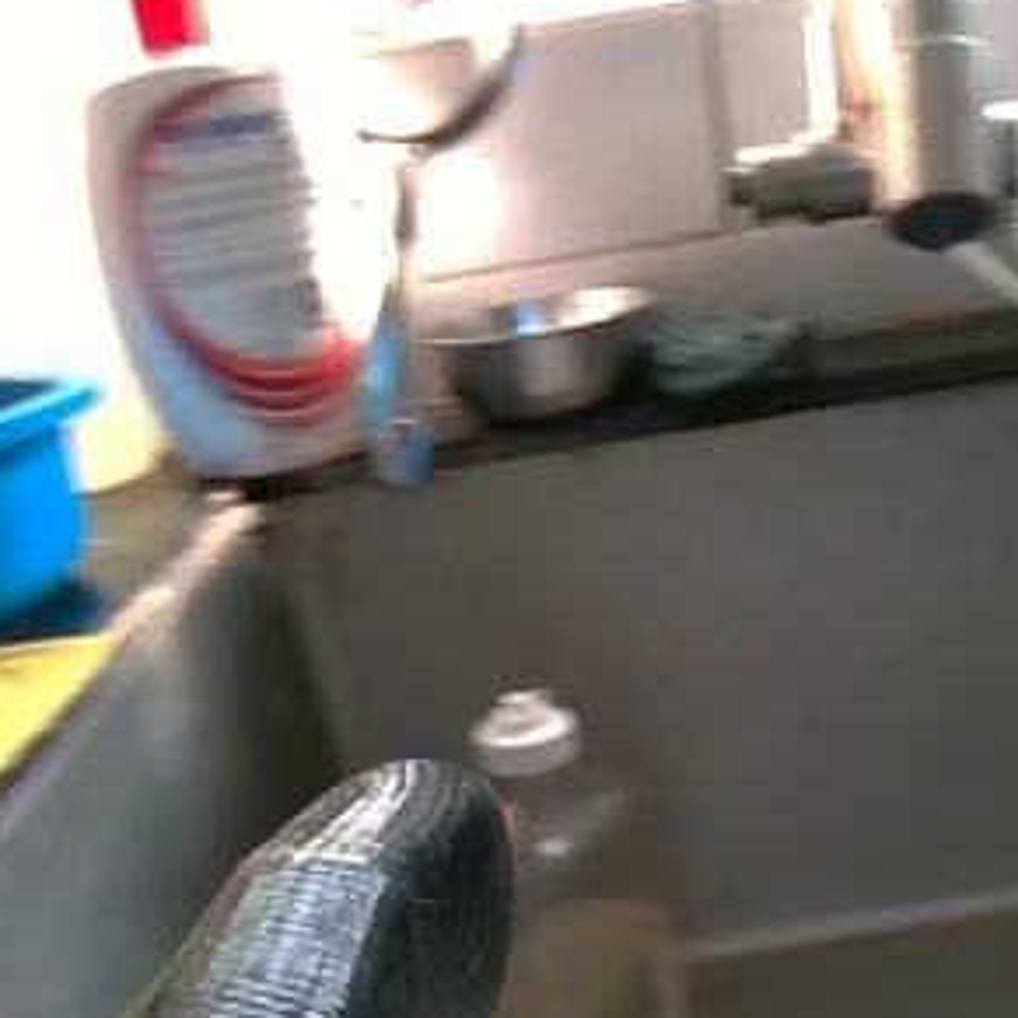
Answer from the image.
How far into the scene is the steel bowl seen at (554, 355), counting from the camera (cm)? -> about 48.3 centimetres
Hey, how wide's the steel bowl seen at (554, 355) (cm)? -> about 6.8 centimetres
